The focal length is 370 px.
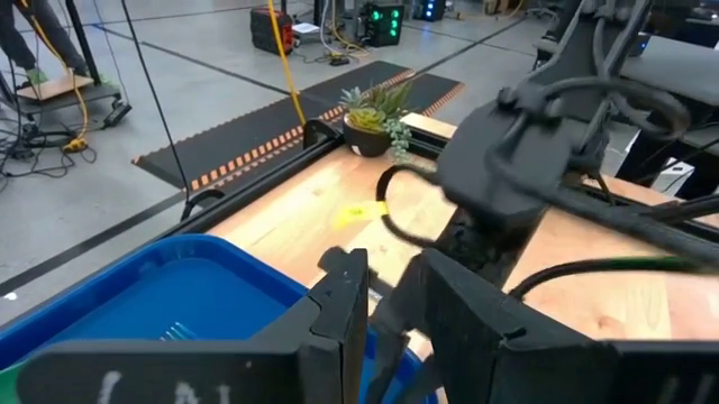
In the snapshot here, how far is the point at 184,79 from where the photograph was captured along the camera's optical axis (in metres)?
3.107

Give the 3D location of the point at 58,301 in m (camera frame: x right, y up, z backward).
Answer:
(-0.287, -0.091, -0.340)

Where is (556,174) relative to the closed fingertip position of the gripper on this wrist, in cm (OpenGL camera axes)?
(8.5, 3.4, -6.8)

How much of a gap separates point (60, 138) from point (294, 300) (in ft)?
8.285

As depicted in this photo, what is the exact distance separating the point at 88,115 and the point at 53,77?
0.359 metres

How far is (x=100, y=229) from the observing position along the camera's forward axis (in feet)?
5.364

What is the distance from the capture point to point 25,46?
2.352 m

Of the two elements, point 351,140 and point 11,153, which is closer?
point 351,140

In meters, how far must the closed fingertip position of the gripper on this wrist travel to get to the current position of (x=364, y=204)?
0.441

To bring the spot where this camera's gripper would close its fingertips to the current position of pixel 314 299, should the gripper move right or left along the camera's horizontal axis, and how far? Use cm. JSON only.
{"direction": "left", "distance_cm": 2.0}

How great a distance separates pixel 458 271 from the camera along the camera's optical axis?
3.43 inches

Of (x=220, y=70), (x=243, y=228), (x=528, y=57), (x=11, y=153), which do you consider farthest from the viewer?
(x=528, y=57)

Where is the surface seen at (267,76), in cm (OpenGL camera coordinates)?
(-86.5, 117.6, -331.4)

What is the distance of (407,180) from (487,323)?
0.559m

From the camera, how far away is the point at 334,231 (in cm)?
49.4

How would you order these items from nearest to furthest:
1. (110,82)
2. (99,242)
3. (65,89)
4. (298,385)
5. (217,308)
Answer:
(298,385), (217,308), (99,242), (65,89), (110,82)

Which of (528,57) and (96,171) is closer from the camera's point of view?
(96,171)

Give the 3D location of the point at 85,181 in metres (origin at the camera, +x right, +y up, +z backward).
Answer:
(-1.464, 0.128, -1.903)

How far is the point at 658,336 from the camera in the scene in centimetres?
40.4

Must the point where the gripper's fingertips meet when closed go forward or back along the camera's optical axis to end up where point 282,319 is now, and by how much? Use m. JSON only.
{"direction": "back", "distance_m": 0.045}

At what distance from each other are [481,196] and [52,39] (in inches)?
127.63

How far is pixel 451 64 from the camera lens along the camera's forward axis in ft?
13.283

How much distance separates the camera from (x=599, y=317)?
41.8 cm

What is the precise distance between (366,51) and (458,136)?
443.1 centimetres

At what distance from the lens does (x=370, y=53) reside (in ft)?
13.710

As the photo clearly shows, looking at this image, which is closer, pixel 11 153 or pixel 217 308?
pixel 217 308

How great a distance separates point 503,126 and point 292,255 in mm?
322
